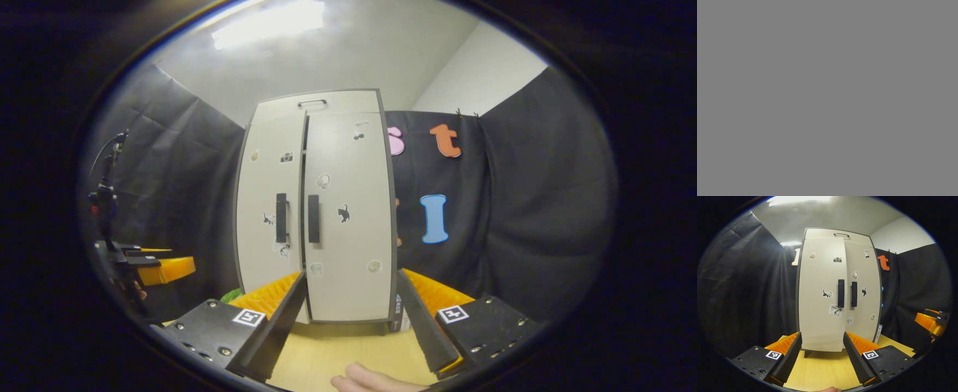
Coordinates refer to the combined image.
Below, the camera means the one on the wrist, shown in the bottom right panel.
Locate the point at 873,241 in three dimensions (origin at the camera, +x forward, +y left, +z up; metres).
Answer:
(1.584, -1.195, 1.502)

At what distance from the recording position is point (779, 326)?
0.923 metres

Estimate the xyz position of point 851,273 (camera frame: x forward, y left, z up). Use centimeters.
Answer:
(47.8, -14.4, 13.9)

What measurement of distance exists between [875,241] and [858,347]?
2.417 m

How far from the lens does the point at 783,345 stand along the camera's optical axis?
0.085 metres

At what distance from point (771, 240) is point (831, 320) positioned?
1.131 metres

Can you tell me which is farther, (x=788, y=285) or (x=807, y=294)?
(x=788, y=285)

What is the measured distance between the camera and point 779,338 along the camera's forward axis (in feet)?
2.818

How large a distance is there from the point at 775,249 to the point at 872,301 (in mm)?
1233

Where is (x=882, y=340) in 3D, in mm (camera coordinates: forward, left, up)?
(617, -564, -520)

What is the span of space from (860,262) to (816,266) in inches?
10.93

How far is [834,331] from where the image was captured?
1.386 ft

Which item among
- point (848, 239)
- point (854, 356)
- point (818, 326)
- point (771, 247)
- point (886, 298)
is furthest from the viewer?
point (886, 298)

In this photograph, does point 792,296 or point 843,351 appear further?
point 792,296

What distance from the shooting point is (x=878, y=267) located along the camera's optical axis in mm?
506

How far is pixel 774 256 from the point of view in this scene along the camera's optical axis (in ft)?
2.790

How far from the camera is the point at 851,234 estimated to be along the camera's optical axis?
52.1cm

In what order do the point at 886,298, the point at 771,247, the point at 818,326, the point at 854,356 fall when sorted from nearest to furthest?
the point at 854,356, the point at 818,326, the point at 771,247, the point at 886,298

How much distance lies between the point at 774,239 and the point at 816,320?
1147 millimetres

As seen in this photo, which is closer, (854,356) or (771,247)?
(854,356)

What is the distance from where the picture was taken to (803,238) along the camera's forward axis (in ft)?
1.534

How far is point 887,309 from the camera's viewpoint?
1.018 m

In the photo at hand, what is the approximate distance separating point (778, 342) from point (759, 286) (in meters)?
0.807
